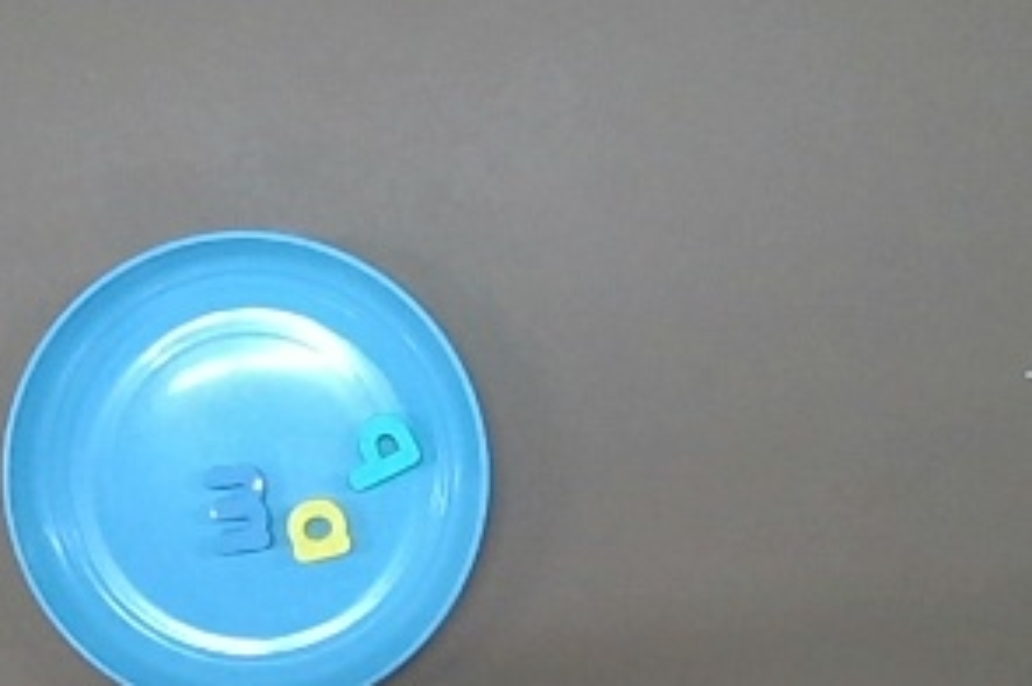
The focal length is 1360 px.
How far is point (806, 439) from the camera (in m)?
0.56
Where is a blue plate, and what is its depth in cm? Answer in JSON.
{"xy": [134, 411], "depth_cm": 56.4}
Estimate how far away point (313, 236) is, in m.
0.57
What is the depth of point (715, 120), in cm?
56.2
